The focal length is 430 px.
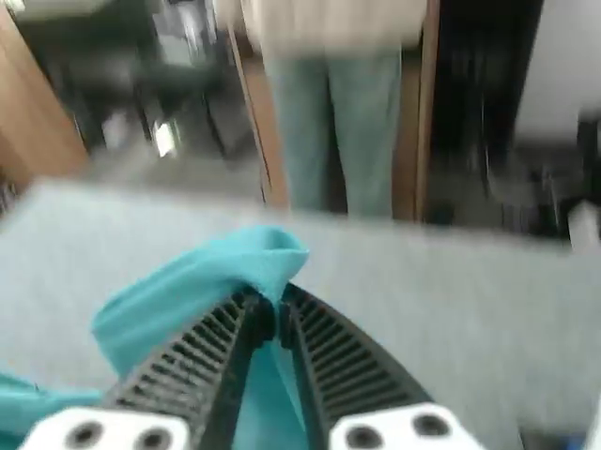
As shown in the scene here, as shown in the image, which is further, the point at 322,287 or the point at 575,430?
the point at 322,287

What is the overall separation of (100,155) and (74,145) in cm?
14.3

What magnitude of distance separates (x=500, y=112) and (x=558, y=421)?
1.541 metres

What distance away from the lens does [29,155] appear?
1.975 meters

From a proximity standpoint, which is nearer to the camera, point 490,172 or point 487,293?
point 487,293

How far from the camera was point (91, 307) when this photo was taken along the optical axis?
547 millimetres

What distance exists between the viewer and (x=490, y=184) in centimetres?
170.3

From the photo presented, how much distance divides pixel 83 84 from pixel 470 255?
2.222m

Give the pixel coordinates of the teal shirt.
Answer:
(187, 291)

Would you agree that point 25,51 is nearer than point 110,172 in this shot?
Yes

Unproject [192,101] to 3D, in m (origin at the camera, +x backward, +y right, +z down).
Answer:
(-2.026, -0.489, -0.559)

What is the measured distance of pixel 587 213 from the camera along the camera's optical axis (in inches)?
50.45

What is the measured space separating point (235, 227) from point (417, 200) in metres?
0.938

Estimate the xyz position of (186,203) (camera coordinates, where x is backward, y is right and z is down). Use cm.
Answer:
(-66.4, -16.9, -2.4)

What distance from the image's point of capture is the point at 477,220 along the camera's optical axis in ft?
5.197

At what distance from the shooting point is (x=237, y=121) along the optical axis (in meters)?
2.266

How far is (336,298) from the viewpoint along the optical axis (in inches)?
19.27

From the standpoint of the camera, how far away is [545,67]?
1586 mm
